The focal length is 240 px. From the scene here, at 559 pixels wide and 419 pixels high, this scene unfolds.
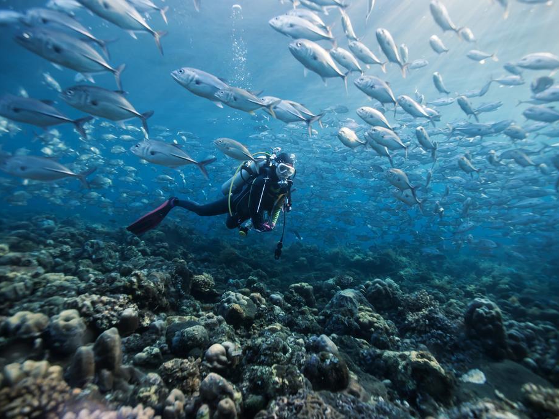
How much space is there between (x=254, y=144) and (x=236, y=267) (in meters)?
36.0

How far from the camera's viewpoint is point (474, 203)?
16.2 m

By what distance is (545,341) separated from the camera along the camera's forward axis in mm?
4499

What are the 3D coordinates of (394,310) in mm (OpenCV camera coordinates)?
(2583, 2246, 5423)

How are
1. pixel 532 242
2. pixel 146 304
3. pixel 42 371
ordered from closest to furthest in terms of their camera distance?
1. pixel 42 371
2. pixel 146 304
3. pixel 532 242

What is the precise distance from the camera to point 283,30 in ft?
17.4

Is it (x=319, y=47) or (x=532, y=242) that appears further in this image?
(x=532, y=242)

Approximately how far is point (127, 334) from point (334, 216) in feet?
56.8

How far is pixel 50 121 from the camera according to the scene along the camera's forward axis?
179 inches

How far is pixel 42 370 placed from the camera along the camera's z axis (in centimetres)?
197

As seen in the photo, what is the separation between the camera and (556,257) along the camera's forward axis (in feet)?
53.6

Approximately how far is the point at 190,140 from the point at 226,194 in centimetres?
5313

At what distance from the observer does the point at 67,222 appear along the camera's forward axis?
1402cm

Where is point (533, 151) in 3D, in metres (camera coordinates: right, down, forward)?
(14.72, -3.35, 13.95)

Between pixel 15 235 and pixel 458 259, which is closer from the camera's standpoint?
pixel 15 235

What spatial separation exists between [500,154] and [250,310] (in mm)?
14205

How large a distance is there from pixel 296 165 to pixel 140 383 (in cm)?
2257

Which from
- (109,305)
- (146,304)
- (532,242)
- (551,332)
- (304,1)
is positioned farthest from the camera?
(532,242)

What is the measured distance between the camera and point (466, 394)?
2.96 metres

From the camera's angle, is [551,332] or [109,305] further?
[551,332]

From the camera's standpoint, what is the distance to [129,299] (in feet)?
11.6

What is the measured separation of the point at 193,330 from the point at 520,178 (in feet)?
59.2

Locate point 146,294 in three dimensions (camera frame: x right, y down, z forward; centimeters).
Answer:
(-203, 130, 376)
